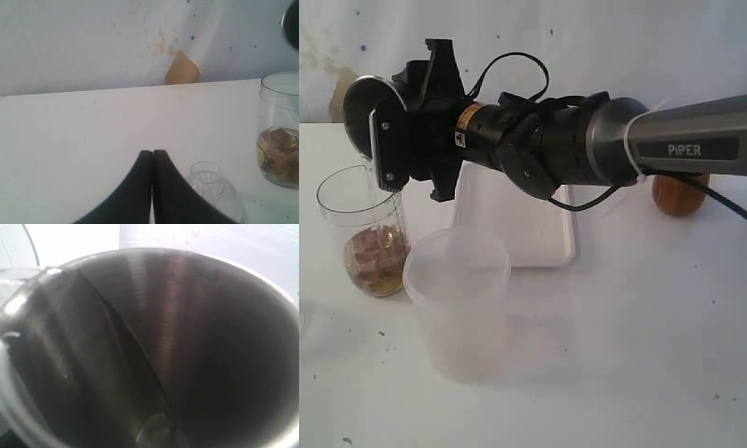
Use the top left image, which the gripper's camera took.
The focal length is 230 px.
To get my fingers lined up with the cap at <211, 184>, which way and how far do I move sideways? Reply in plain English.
The sideways correction needed to align the end effector with the cap at <211, 184> is 7.7 cm right.
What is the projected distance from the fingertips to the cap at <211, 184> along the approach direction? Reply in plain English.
The approach-axis offset between the TCP and the cap at <211, 184> is 13.5 cm.
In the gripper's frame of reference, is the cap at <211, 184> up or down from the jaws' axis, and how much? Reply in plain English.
Seen from the wrist camera, the cap at <211, 184> sits off the gripper axis vertically, at 12.8 cm down.
